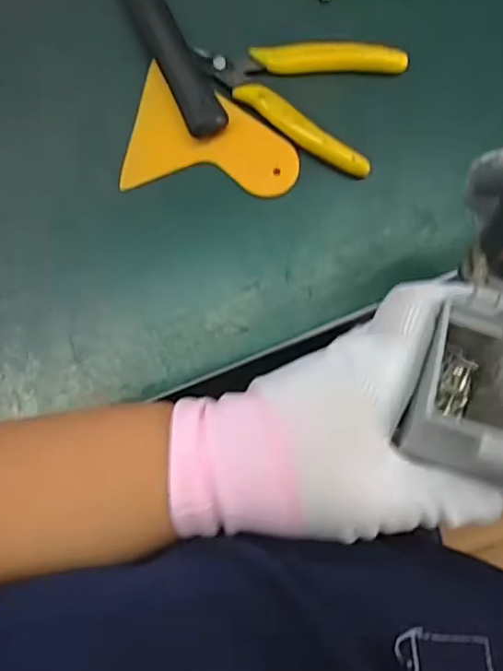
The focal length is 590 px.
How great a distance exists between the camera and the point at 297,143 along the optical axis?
13.79 inches

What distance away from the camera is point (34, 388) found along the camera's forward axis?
13.10 inches

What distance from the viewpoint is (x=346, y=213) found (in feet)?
1.159

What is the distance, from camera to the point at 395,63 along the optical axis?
36.0 cm

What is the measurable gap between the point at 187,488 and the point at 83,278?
171 mm

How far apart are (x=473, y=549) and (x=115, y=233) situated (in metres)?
0.434

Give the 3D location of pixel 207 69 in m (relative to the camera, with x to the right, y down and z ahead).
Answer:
(-0.026, -0.158, 0.355)

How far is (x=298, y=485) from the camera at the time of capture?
21.8 cm

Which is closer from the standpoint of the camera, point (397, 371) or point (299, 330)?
point (397, 371)

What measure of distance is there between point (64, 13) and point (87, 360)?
0.213 m

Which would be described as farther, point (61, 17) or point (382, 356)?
point (61, 17)

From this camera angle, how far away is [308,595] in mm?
193

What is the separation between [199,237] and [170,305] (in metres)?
0.044

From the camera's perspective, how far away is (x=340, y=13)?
1.230 ft

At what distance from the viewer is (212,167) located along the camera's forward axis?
1.165 ft

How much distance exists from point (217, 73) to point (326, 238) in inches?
4.64

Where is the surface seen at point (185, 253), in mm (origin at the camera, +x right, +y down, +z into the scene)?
(-39, -48, 351)

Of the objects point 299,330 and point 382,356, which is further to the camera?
point 299,330

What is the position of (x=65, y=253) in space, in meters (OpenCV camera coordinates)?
(-0.108, -0.047, 0.345)

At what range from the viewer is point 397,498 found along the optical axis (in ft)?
0.729

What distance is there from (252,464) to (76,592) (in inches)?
2.93
